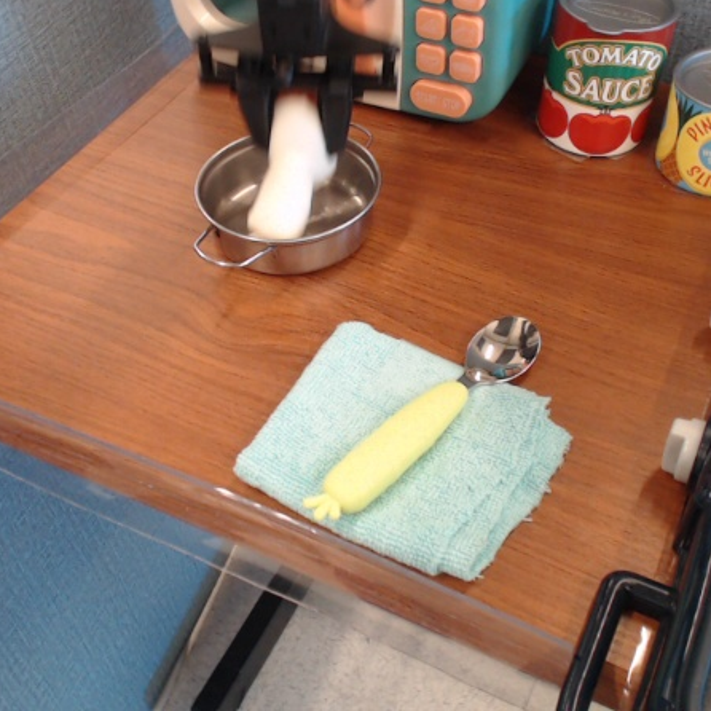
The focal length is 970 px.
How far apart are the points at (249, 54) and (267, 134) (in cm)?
4.4
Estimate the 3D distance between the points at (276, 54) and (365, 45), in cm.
4.4
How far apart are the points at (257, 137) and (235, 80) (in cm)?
3.9
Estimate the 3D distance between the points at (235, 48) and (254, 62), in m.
0.014
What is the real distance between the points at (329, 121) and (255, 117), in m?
0.038
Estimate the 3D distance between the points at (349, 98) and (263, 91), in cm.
4.5
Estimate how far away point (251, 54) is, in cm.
48.3
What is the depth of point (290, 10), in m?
0.446
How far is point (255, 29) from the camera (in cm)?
47.8
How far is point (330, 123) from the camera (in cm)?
49.6
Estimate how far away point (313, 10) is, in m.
0.445
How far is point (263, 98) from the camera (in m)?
0.493
